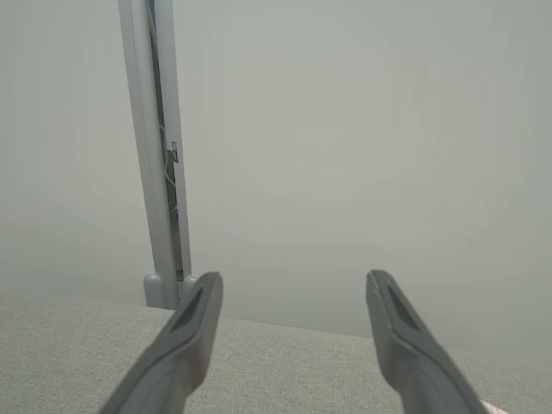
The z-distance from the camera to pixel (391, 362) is 0.078 m.
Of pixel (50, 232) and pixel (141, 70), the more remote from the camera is pixel (50, 232).
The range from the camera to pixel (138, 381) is 0.066 m.
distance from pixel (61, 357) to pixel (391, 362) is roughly 0.350 m
